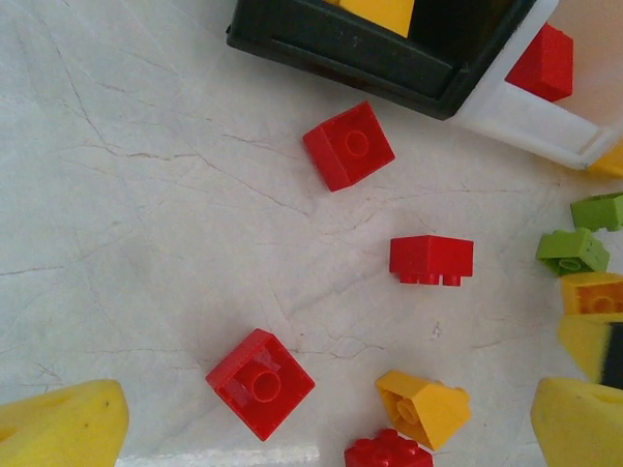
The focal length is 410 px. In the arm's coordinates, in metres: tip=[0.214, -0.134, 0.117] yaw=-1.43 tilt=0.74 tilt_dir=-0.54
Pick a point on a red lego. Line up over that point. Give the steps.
Red lego: at (259, 379)
Spot straight below the gripper: (215, 345)
Error right in the image ≈ 0.014 m
Error up in the image ≈ -0.013 m
Image right, in the arm's axes = (cos(yaw), sin(yaw)) = (cos(-1.43), sin(-1.43)) = (0.140, -0.990)
Image up, in the arm's axes = (-sin(yaw), cos(yaw)) = (0.990, 0.140)
Move = error right * image right + error up * image up = 0.014 * (0.140, -0.990) + (-0.013) * (0.990, 0.140) = (-0.011, -0.016) m
Goal = tip + move = (0.214, -0.134) + (-0.011, -0.016) = (0.203, -0.150) m
Length of the move = sqrt((-0.011)^2 + (-0.016)^2) = 0.019 m
Lined up before moving (within 0.02 m)? 0.019 < 0.02, so yes
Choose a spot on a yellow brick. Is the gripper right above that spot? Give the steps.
Yellow brick: at (426, 410)
Spot straight below the gripper: (215, 345)
Error right in the image ≈ 0.093 m
Error up in the image ≈ -0.034 m
Image right, in the arm's axes = (cos(yaw), sin(yaw)) = (cos(-1.43), sin(-1.43)) = (0.140, -0.990)
Image up, in the arm's axes = (-sin(yaw), cos(yaw)) = (0.990, 0.140)
Move = error right * image right + error up * image up = 0.093 * (0.140, -0.990) + (-0.034) * (0.990, 0.140) = (-0.021, -0.097) m
Goal = tip + move = (0.214, -0.134) + (-0.021, -0.097) = (0.193, -0.231) m
Length of the move = sqrt((-0.021)^2 + (-0.097)^2) = 0.099 m
Lined up (within 0.02 m)? 0.099 >= 0.02, so no
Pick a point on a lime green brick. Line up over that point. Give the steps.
Lime green brick: at (566, 253)
Spot straight below the gripper: (215, 345)
Error right in the image ≈ 0.221 m
Error up in the image ≈ 0.045 m
Image right, in the arm's axes = (cos(yaw), sin(yaw)) = (cos(-1.43), sin(-1.43)) = (0.140, -0.990)
Image up, in the arm's axes = (-sin(yaw), cos(yaw)) = (0.990, 0.140)
Move = error right * image right + error up * image up = 0.221 * (0.140, -0.990) + 0.045 * (0.990, 0.140) = (0.075, -0.212) m
Goal = tip + move = (0.214, -0.134) + (0.075, -0.212) = (0.289, -0.346) m
Length of the move = sqrt(0.075^2 + (-0.212)^2) = 0.225 m
Lined up before moving (within 0.02 m)? 0.225 >= 0.02, so no
